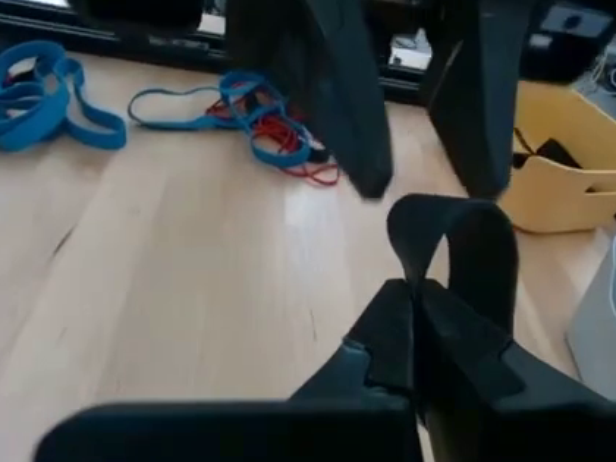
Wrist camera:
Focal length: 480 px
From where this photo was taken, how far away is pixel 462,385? 6.5 centimetres
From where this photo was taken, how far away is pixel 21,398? 25.0 centimetres
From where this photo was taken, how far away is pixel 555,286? 36.6 centimetres
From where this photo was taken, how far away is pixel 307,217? 38.6 centimetres
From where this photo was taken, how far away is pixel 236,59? 15.3 centimetres
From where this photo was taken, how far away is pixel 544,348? 31.6 centimetres
